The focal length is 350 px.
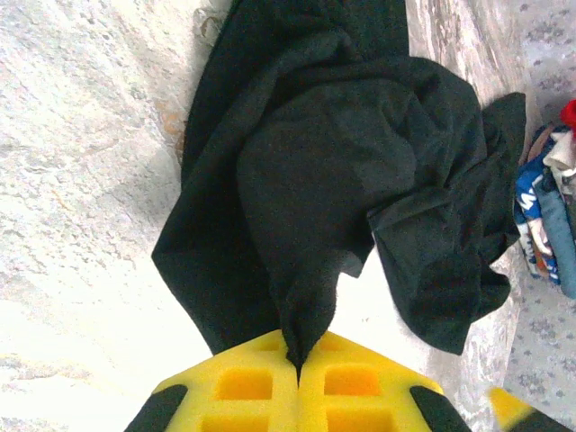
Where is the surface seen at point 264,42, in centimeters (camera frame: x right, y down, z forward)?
(-1.8, -11.0, 22.3)

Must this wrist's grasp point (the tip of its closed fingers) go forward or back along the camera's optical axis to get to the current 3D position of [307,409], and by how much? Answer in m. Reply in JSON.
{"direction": "back", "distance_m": 0.037}

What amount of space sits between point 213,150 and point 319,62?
11.5cm

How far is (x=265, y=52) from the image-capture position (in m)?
0.224

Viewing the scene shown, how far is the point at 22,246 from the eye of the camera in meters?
0.151

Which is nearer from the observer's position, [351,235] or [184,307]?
[184,307]

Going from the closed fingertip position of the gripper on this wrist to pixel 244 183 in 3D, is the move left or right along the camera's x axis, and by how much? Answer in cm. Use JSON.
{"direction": "left", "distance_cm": 2.8}

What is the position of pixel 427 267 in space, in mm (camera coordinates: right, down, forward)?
(151, 57, 395)

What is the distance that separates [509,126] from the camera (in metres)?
0.521

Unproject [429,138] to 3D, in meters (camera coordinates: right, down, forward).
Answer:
(0.127, -0.073, 0.326)

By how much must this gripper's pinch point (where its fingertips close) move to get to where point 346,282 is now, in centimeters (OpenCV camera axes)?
(4.7, 2.3, 21.8)

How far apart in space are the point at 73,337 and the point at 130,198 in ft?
0.235

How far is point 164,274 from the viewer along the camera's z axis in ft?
0.600

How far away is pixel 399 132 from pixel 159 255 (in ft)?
0.724

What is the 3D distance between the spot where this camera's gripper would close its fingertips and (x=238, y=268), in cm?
10.6

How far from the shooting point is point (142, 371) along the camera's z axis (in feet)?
0.630

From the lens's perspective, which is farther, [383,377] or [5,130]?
[5,130]

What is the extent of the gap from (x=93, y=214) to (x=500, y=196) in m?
0.542

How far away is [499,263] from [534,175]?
0.513 ft

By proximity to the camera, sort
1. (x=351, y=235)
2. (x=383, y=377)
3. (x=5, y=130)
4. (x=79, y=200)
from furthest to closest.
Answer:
1. (x=351, y=235)
2. (x=79, y=200)
3. (x=5, y=130)
4. (x=383, y=377)

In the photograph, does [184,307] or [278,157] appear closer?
[184,307]

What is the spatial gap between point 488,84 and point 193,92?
466mm

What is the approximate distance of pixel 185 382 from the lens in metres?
0.064

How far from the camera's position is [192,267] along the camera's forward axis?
0.186 metres

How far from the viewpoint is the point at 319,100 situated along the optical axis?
0.235 metres

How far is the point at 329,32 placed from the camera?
24.7 centimetres

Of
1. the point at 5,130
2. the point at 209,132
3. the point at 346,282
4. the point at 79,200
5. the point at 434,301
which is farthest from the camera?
the point at 434,301
